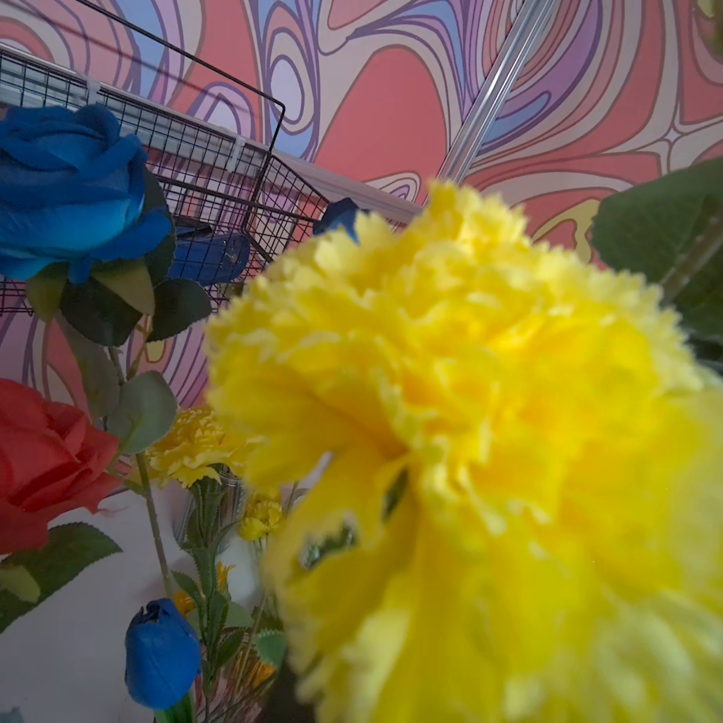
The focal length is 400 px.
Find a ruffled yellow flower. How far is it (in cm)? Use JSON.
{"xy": [183, 458], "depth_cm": 20.1}
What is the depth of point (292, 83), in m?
0.460
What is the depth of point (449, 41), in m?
0.578
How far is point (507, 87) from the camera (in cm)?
66.7
